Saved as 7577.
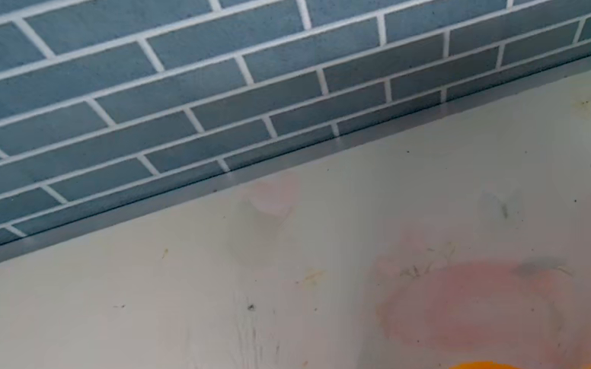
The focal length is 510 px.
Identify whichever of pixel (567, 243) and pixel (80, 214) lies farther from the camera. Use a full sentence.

Depth comparison of pixel (567, 243) and pixel (80, 214): the farther is pixel (80, 214).

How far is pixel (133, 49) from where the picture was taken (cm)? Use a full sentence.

Pixel (133, 49) is at a depth of 43.0 centimeters.

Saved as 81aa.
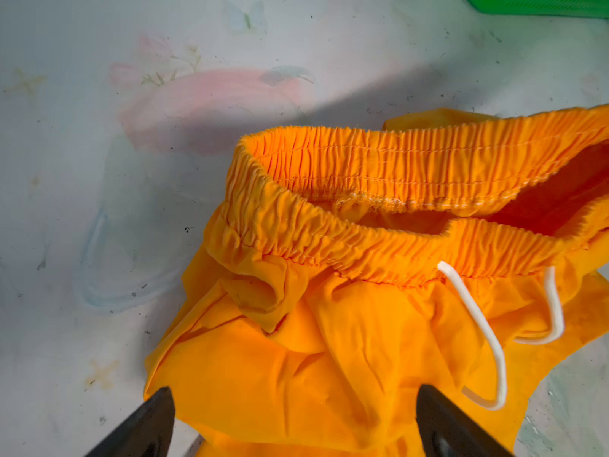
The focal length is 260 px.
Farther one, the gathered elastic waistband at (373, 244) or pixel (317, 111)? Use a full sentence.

Comparing how far the gathered elastic waistband at (373, 244) and pixel (317, 111) are from the camera, the farther is pixel (317, 111).

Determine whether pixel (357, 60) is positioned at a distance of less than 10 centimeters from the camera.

Nope

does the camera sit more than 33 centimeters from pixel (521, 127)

Nope

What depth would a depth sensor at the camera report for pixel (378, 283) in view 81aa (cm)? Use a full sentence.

In camera coordinates, pixel (378, 283) in view 81aa has a depth of 15.4 centimeters.

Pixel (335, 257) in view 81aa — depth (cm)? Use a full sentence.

The camera sees pixel (335, 257) in view 81aa at a depth of 14.2 centimeters.

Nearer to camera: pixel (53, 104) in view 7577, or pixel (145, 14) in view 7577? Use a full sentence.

Of pixel (53, 104) in view 7577 and pixel (145, 14) in view 7577, the shallower in depth is pixel (145, 14) in view 7577.

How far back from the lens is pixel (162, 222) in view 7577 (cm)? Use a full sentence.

Pixel (162, 222) in view 7577 lies at roughly 55.7 centimeters from the camera.

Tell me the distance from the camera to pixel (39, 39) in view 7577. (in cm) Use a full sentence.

From where the picture was taken, pixel (39, 39) in view 7577 is about 41.2 centimeters away.

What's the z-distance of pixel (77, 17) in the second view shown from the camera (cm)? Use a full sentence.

From the lens, pixel (77, 17) in the second view shown is about 22.2 centimeters away.

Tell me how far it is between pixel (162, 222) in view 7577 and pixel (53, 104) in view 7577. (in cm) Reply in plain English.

Straight-line distance, pixel (162, 222) in view 7577 to pixel (53, 104) in view 7577: 14.5 centimeters.

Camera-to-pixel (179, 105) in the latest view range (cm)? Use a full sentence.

From the lens, pixel (179, 105) in the latest view is about 23.0 centimeters away.

